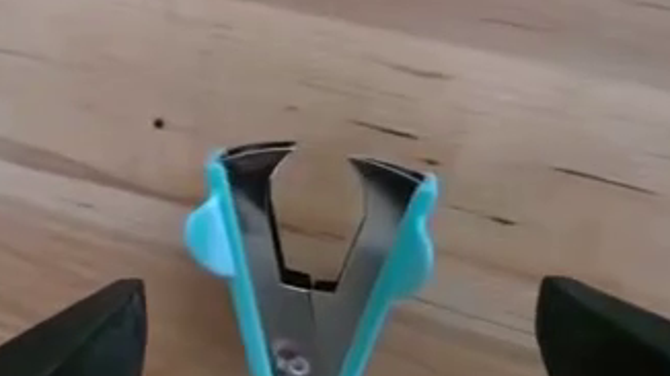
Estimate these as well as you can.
Prompt: How far away along the pointing direction is the teal staple remover from the gripper fingertips in inches?
Response: 0.7 in

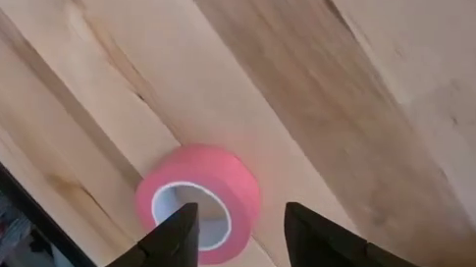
Prompt: How far away along the pointing direction is the pink tape roll from the gripper fingertips in inches?
Response: 1.9 in

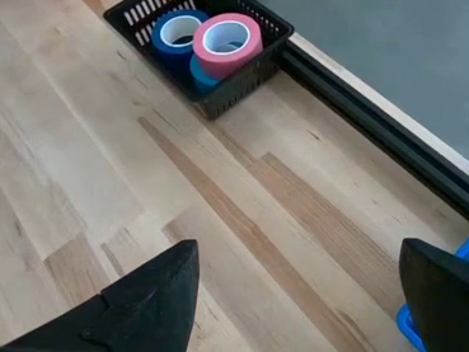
Prompt: How far away along the pointing direction is the pink roll from the gripper fingertips in inches?
Response: 12.1 in

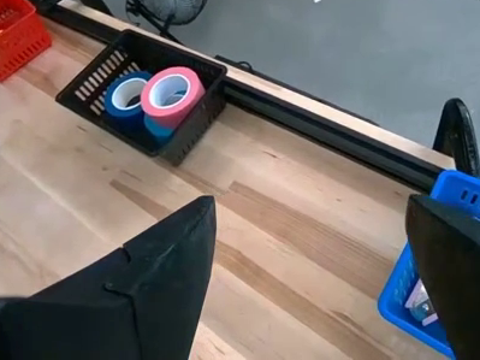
Prompt: How far away along the pointing direction is the black bin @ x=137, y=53 from the gripper fingertips in inches?
Response: 14.5 in

